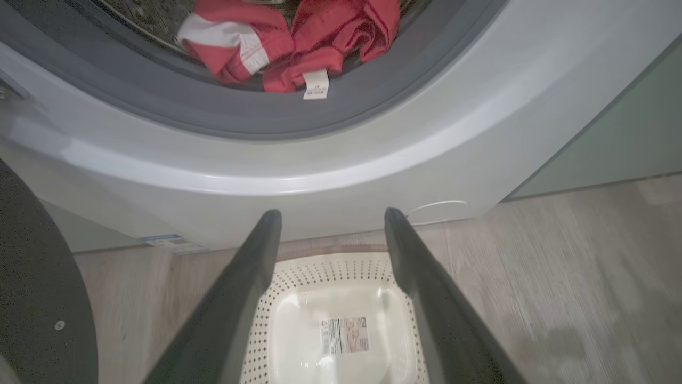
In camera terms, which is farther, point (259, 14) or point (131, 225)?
point (131, 225)

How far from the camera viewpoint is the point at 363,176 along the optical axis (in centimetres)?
33.3

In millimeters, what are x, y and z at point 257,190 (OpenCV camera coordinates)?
(-107, -16, 334)

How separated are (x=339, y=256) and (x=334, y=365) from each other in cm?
21.2

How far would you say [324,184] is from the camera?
1.116 feet

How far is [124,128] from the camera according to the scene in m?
0.239

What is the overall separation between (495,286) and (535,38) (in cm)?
45.2

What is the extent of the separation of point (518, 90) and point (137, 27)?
0.360 meters

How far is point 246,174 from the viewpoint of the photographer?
323 mm

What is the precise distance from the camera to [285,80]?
28.0 cm

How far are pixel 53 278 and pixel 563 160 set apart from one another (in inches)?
24.35

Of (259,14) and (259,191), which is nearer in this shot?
(259,14)

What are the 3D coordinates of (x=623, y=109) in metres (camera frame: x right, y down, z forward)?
(0.331, -0.111, 0.288)

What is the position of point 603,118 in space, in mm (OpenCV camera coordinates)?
(316, -103, 299)

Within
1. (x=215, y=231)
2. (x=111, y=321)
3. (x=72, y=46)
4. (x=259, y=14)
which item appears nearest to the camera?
(x=72, y=46)

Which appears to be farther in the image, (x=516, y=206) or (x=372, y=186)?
(x=516, y=206)

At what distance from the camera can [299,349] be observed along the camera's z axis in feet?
1.563

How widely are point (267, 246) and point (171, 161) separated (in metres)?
0.261

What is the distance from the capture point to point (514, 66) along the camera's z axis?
22.1 cm

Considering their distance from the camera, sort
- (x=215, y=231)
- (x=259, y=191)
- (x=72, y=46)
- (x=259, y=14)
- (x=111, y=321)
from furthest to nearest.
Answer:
(x=111, y=321) → (x=215, y=231) → (x=259, y=191) → (x=259, y=14) → (x=72, y=46)

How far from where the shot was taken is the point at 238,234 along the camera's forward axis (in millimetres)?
451

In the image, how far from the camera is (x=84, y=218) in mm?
371

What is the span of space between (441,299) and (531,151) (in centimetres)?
34.1
